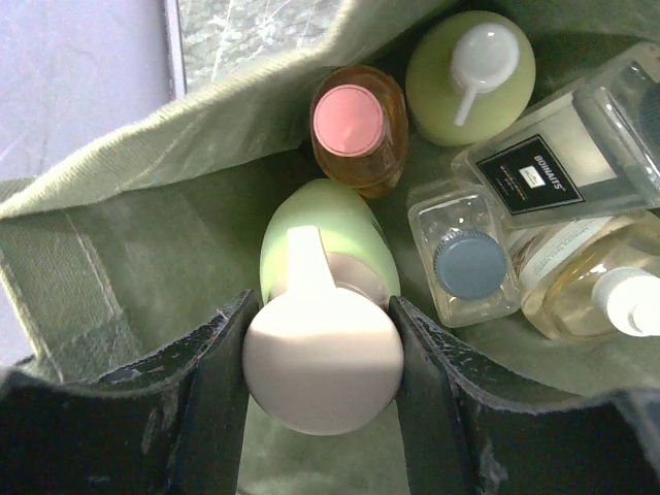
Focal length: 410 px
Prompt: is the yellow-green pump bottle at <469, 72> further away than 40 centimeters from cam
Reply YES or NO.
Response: NO

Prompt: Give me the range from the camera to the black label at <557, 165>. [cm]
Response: ~24.0 centimeters

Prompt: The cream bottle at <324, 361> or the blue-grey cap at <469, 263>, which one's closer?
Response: The cream bottle

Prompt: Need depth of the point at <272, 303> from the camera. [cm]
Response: ~11.7 centimeters

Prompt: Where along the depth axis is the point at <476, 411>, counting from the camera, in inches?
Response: ~2.5 inches

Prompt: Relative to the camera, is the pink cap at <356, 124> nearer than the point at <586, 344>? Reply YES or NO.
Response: YES

